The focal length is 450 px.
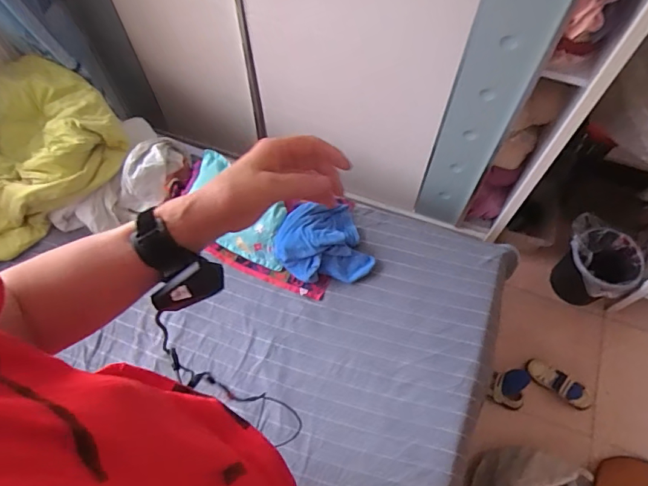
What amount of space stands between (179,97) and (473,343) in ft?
5.22

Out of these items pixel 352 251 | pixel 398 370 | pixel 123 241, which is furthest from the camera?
pixel 352 251

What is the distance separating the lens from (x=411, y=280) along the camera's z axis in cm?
145.6

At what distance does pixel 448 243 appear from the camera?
5.039 feet

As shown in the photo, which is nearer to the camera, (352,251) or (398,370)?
(398,370)

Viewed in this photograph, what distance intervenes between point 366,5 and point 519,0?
47.7 cm

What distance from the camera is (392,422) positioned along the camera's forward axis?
1.26m

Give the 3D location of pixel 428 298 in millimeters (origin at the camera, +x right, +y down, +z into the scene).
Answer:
(327, 174, 1424)

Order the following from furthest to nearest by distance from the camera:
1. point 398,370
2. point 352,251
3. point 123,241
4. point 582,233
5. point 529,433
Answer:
point 582,233, point 529,433, point 352,251, point 398,370, point 123,241

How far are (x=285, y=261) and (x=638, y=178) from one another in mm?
1607

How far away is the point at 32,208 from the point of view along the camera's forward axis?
1410 mm

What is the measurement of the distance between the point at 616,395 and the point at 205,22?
7.187 feet

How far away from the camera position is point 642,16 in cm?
98.5

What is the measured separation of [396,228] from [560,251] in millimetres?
857

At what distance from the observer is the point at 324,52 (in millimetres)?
1618

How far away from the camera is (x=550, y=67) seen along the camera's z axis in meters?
1.25

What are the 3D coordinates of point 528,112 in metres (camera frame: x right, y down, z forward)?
(0.688, -0.439, 1.529)

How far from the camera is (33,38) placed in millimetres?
1422

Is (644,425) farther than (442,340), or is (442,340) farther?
(644,425)

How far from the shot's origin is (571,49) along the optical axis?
48.30 inches

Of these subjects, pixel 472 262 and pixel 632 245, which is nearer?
pixel 472 262

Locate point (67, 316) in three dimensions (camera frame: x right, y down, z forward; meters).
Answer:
(-0.241, 0.069, 0.426)

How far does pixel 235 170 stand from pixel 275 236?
3.322ft
